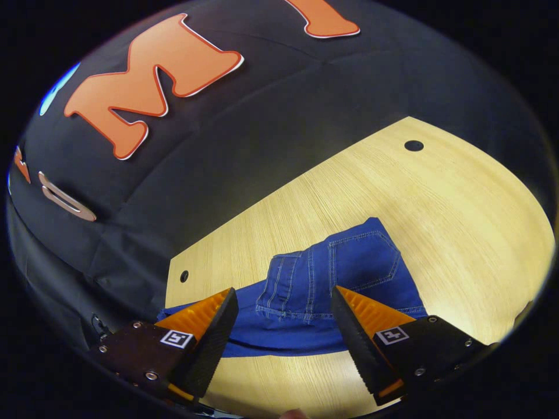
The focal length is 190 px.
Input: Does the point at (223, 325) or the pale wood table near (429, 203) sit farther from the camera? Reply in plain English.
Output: I think the pale wood table near (429, 203).
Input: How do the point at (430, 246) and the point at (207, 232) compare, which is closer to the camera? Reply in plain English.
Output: The point at (430, 246) is closer to the camera.
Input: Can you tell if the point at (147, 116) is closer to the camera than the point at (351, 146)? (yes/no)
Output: Yes.
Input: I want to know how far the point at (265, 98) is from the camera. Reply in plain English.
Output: That's 31.9 cm.
